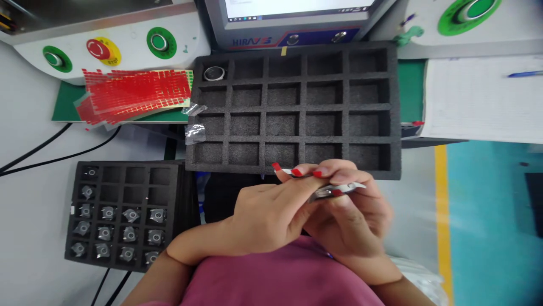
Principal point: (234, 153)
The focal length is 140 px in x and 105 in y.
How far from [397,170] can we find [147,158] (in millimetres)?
925

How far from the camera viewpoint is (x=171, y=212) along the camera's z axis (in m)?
0.340

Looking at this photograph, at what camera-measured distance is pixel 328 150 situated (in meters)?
0.244

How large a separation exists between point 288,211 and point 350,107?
25.4 centimetres

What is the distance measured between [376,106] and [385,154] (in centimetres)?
10.5

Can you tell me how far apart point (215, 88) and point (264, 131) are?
0.152 meters

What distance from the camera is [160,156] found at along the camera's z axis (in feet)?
2.689

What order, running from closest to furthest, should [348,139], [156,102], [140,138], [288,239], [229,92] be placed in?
[288,239] → [348,139] → [229,92] → [156,102] → [140,138]

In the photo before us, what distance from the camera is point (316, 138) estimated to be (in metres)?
0.232

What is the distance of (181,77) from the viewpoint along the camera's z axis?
291 millimetres

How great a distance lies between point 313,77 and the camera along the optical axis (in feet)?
0.789

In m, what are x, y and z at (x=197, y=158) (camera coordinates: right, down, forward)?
(-0.075, 0.013, 0.278)

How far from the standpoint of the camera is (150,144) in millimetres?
748

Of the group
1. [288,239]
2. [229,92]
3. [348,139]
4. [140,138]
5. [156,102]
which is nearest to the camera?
[288,239]

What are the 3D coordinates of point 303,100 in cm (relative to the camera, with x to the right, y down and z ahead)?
(12.3, -12.5, 23.9)

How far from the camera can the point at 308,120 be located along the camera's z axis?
25.4cm

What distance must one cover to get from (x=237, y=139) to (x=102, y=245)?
529mm

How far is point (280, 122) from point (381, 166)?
193mm

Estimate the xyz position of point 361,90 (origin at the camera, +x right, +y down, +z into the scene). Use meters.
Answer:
(0.230, -0.148, 0.244)

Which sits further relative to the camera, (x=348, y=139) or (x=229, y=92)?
(x=229, y=92)

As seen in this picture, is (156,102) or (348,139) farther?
(156,102)

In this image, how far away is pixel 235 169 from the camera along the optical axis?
0.816 ft

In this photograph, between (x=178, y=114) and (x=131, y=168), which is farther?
(x=131, y=168)
